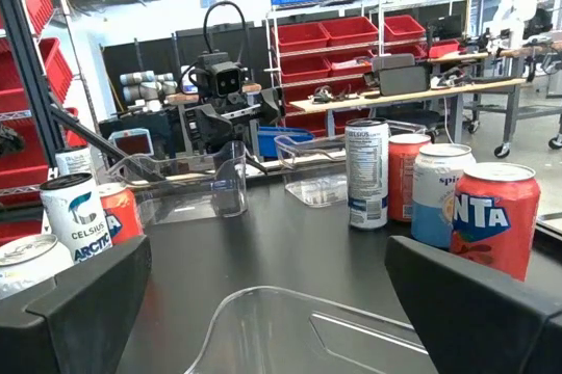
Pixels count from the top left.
lateral correction for the slim grey-white can at 68,193 - Left.
tool tip to the red can at 496,198 along axis - 181 mm.
end effector lateral offset to the red can at 496,198 - Right: 220 mm.
